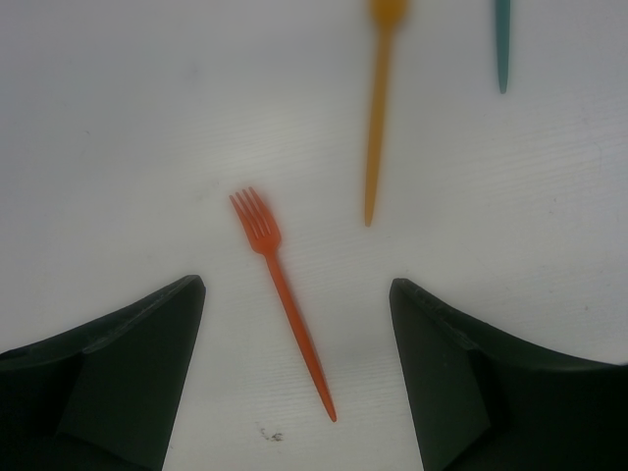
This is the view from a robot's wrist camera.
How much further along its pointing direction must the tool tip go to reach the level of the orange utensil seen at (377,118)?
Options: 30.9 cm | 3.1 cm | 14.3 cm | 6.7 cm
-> 14.3 cm
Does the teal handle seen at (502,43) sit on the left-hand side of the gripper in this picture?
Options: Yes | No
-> No
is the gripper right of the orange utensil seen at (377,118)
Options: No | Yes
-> No
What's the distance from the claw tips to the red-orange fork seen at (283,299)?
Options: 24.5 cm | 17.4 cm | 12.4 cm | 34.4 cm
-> 12.4 cm
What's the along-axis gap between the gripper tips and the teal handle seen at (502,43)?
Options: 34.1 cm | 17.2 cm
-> 17.2 cm
